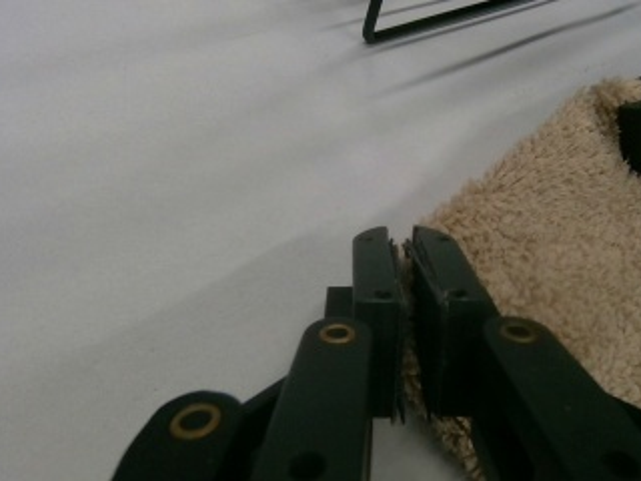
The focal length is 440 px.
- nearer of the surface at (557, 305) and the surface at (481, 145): The surface at (557, 305).
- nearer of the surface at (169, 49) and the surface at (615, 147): The surface at (615, 147).
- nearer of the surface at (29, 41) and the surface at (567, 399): The surface at (567, 399).
